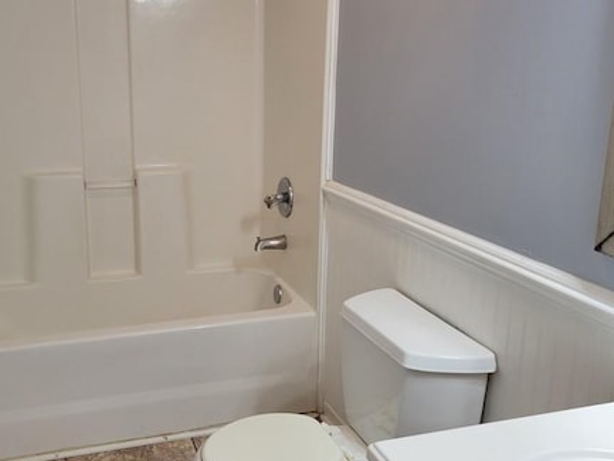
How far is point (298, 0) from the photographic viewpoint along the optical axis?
2.44 m

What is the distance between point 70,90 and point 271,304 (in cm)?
124

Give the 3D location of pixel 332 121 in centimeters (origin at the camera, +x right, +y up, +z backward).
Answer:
(9, 38, -226)

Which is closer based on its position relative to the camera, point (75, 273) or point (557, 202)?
point (557, 202)

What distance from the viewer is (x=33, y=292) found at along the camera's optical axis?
2.70 m

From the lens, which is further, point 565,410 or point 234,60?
point 234,60

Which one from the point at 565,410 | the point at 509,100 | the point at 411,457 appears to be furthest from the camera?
the point at 509,100

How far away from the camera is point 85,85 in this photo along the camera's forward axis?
2.63m

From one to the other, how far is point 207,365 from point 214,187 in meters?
0.91

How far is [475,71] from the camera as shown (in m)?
1.56

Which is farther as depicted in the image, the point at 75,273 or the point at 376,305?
the point at 75,273

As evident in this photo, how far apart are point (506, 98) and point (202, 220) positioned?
1764 millimetres

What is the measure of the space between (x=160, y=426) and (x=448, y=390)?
1210 mm

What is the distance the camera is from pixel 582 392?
1304mm

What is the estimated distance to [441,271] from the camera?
1691 mm

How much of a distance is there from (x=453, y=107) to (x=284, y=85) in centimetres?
113

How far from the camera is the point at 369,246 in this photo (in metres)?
2.06

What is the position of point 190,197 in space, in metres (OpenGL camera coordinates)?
(-0.52, 0.15, -2.90)

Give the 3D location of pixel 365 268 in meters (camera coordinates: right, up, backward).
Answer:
(0.18, -0.12, -2.09)

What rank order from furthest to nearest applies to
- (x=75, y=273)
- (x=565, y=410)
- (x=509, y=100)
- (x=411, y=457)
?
1. (x=75, y=273)
2. (x=509, y=100)
3. (x=565, y=410)
4. (x=411, y=457)

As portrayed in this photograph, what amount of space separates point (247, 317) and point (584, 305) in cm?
139

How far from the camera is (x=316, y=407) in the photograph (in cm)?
257

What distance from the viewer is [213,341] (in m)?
2.33
